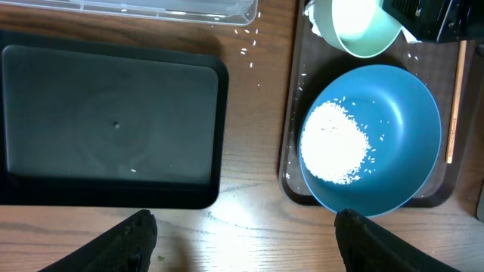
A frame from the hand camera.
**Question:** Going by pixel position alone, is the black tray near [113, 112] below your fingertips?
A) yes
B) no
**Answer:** B

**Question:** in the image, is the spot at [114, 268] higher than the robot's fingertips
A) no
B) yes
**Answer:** A

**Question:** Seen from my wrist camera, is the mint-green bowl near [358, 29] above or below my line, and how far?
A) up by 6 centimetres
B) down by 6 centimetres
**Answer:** A

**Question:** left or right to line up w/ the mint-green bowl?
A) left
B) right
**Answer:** B

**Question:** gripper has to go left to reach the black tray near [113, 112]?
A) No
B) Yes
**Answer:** B

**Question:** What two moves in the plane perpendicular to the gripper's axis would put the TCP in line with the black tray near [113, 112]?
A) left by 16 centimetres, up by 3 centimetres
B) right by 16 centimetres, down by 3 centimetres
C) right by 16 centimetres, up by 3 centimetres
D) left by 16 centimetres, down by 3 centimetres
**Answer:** D

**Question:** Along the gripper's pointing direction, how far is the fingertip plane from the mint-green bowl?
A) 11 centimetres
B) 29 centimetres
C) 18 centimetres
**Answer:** B

